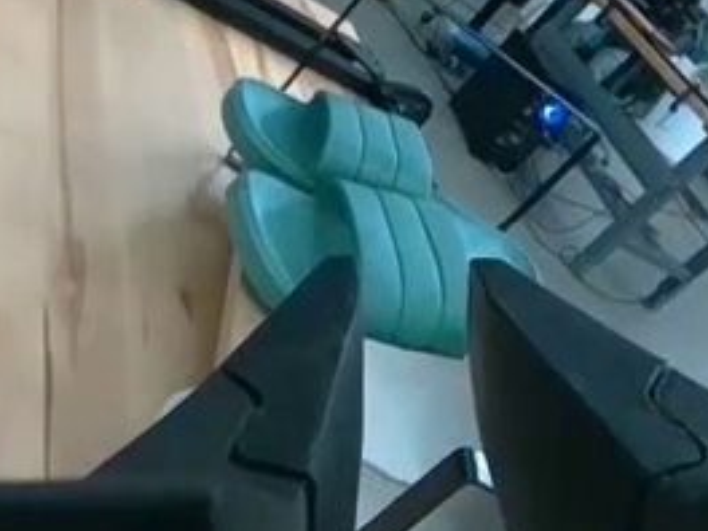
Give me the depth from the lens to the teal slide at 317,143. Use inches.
I'd estimate 21 inches.
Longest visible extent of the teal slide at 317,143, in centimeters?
That's around 13 centimeters.
